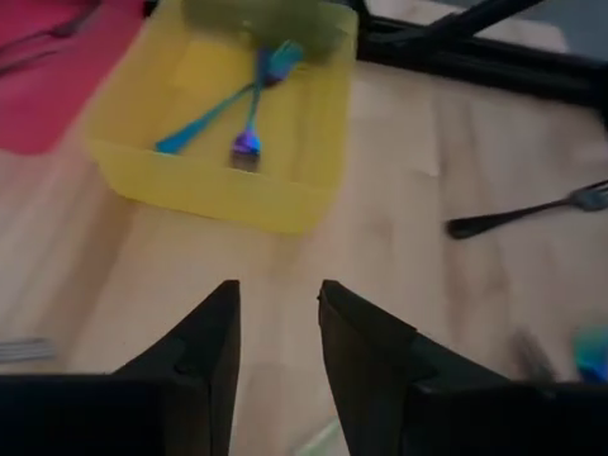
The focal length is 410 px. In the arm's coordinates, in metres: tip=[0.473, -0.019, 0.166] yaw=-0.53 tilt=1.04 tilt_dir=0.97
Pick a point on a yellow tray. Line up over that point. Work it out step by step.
Yellow tray: pixel (186, 65)
Going straight down, the gripper lands at: (236, 446)
Offset right in the picture ≈ -0.063 m
Offset up in the picture ≈ 0.361 m
Picture right, in the arm's axes = (cos(yaw), sin(yaw)) = (cos(-0.53), sin(-0.53)) = (0.863, -0.506)
Picture up, in the arm's axes = (-sin(yaw), cos(yaw)) = (0.506, 0.863)
Move = offset right * picture right + offset up * picture up = -0.063 * (0.863, -0.506) + 0.361 * (0.506, 0.863) = (0.128, 0.343) m
New position = tip + move = (0.473, -0.019) + (0.128, 0.343) = (0.601, 0.324) m
Length of the move = sqrt(0.128^2 + 0.343^2) = 0.366 m
Lined up already (within 0.02 m)? 0.366 >= 0.02, so no
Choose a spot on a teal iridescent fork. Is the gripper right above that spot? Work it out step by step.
Teal iridescent fork: pixel (288, 55)
Going straight down, the gripper lands at: (236, 446)
Offset right in the picture ≈ 0.043 m
Offset up in the picture ≈ 0.369 m
Picture right, in the arm's axes = (cos(yaw), sin(yaw)) = (cos(-0.53), sin(-0.53)) = (0.863, -0.506)
Picture up, in the arm's axes = (-sin(yaw), cos(yaw)) = (0.506, 0.863)
Move = offset right * picture right + offset up * picture up = 0.043 * (0.863, -0.506) + 0.369 * (0.506, 0.863) = (0.224, 0.297) m
New position = tip + move = (0.473, -0.019) + (0.224, 0.297) = (0.697, 0.278) m
Length of the move = sqrt(0.224^2 + 0.297^2) = 0.372 m
Lined up (within 0.02 m)? 0.372 >= 0.02, so no
